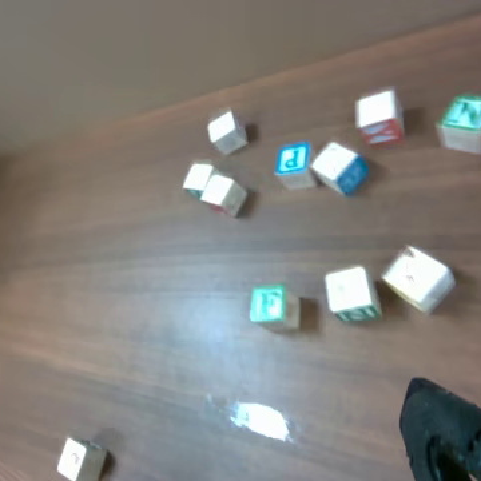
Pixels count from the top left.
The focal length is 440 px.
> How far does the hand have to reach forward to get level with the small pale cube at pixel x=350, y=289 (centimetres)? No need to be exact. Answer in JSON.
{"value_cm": 20}
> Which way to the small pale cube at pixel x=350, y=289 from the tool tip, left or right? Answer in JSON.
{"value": "right"}
